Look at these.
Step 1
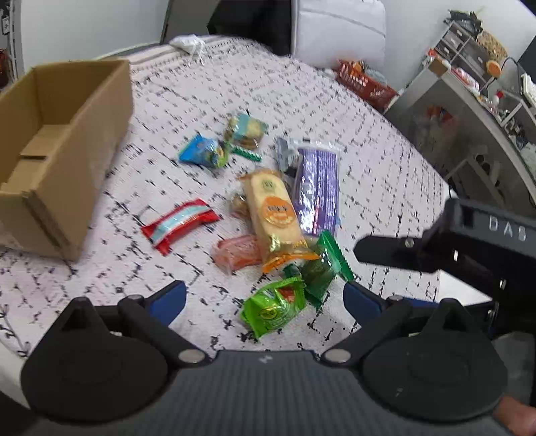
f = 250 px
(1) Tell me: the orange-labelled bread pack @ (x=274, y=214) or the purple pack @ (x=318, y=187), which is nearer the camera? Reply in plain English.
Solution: The orange-labelled bread pack is in front.
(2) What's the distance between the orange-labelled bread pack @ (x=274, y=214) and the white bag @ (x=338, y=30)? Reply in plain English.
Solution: I get 61.8 centimetres.
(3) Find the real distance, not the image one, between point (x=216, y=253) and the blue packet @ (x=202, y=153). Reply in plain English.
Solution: About 12.0 centimetres, straight-line.
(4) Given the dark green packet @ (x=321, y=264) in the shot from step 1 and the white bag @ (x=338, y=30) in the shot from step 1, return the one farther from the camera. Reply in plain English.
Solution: The white bag, by depth.
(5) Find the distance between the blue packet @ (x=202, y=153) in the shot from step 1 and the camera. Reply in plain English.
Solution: Depth: 26.3 centimetres.
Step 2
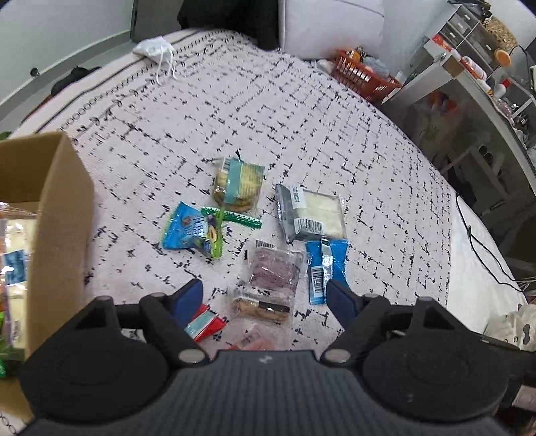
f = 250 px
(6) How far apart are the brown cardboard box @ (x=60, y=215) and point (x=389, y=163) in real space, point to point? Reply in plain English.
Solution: It comes to 45.5 centimetres.
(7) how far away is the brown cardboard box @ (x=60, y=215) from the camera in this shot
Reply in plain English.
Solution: Roughly 13.3 centimetres.
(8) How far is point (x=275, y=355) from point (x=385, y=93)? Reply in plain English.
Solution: That's roughly 65.4 centimetres.
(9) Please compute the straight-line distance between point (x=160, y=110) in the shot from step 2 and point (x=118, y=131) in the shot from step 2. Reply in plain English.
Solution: I get 6.4 centimetres.
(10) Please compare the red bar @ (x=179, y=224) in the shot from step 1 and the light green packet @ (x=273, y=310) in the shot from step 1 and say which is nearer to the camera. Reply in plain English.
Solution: Looks like the light green packet.
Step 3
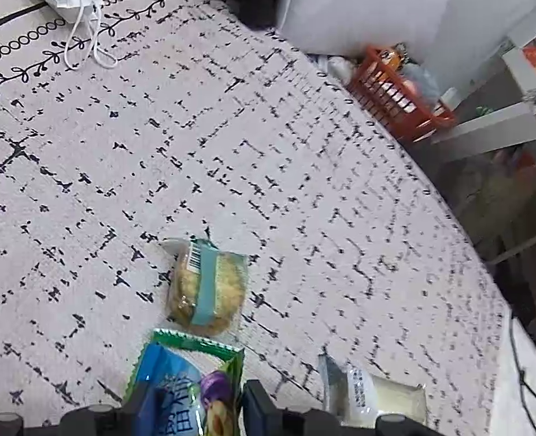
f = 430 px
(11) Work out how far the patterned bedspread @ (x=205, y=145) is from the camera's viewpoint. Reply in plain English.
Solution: Maybe 35.1 centimetres.
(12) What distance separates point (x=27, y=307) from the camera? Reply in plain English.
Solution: 21.1 centimetres, roughly.
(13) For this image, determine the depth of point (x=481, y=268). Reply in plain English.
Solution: It's about 55.3 centimetres away.
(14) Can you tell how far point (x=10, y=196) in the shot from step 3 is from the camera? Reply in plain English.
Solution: I'd say 23.5 centimetres.
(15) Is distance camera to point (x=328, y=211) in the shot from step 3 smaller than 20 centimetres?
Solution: No.
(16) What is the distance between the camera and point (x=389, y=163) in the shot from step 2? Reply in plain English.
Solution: I'd say 38.9 centimetres.
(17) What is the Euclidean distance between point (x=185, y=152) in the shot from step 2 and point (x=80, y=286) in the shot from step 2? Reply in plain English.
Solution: About 18.4 centimetres.
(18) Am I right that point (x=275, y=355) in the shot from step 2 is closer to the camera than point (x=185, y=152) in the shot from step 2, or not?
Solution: Yes.
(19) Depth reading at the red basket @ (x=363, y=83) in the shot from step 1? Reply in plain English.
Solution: The camera is 52.0 centimetres from the red basket @ (x=363, y=83) in the shot from step 1.
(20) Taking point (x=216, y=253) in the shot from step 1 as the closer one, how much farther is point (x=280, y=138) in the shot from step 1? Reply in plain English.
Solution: 11.5 centimetres behind.
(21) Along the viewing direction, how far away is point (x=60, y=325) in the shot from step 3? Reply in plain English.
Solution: Approximately 21.7 centimetres.
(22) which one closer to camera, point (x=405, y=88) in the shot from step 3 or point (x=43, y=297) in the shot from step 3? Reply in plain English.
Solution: Point (x=43, y=297) in the shot from step 3, it seems.
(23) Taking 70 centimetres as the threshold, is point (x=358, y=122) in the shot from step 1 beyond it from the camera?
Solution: No.
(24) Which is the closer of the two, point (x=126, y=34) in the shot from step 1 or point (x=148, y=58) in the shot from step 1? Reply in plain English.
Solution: It's point (x=148, y=58) in the shot from step 1.
